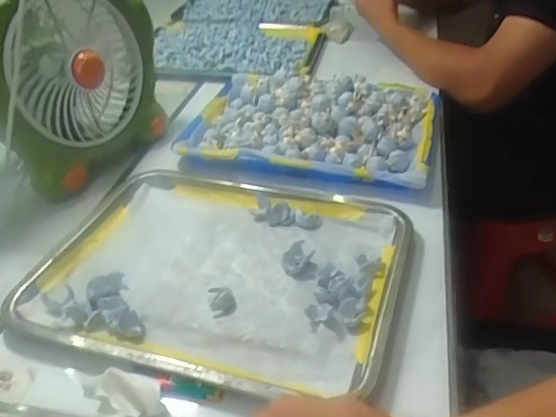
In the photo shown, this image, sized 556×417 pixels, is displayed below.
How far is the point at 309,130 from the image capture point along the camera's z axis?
0.663 meters

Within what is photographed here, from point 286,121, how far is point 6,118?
0.326m

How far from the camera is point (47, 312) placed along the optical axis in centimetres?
48.7

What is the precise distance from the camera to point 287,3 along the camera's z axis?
1.111 meters

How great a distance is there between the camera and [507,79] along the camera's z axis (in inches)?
31.42

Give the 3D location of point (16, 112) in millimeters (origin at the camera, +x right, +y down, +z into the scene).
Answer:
(-290, -107, 593)

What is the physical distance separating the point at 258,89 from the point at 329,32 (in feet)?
1.490

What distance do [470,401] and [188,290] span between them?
1.816 ft

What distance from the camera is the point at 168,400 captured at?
1.326ft

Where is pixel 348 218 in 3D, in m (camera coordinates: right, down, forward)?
(0.079, 0.011, 0.568)

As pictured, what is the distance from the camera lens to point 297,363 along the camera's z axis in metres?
0.434

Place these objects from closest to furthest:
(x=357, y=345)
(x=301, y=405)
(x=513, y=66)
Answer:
(x=301, y=405) < (x=357, y=345) < (x=513, y=66)

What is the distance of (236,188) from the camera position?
61.0 cm

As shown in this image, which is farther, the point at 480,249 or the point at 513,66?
the point at 480,249

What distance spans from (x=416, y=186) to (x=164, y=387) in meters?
0.348

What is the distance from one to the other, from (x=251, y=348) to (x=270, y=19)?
829 mm

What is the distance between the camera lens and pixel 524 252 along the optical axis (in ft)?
3.655

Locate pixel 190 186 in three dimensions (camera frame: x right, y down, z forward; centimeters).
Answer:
(-10.4, -2.6, 62.7)

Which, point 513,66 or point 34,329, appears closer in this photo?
point 34,329

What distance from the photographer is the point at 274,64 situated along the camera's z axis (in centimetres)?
91.2

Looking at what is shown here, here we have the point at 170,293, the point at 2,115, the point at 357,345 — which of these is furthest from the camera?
the point at 2,115

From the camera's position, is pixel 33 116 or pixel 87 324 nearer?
pixel 87 324

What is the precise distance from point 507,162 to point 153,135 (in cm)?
63.2
